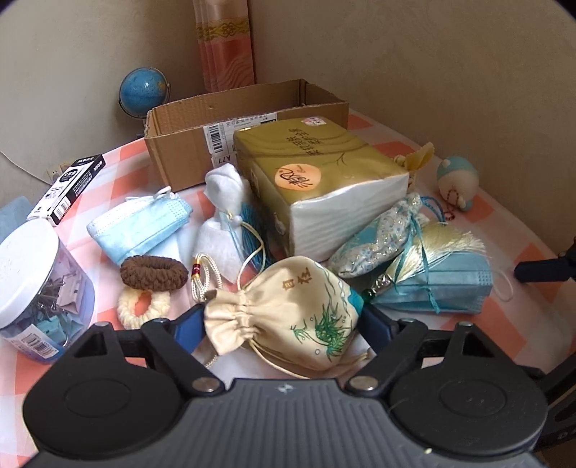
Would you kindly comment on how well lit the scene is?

The scene is well lit, and the objects on the table are easy to see.

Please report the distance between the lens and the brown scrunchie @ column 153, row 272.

Somewhere near 15.9 centimeters.

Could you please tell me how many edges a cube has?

A cube has twelve edges.

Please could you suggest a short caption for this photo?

A black gripper at a cluttered table of pouches and boxes.

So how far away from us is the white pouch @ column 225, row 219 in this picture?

The camera is 19.3 centimeters from the white pouch @ column 225, row 219.

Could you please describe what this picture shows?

A black gripper is at the front of a table with an orange and white checked cover, which holds a cream pouch with a leafy print, other fabric pouches, hair ties, a brown cardboard box and a white-lidded container.

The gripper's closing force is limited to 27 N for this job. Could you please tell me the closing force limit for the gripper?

27 N

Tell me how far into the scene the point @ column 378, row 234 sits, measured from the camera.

Approximately 15.1 centimeters.

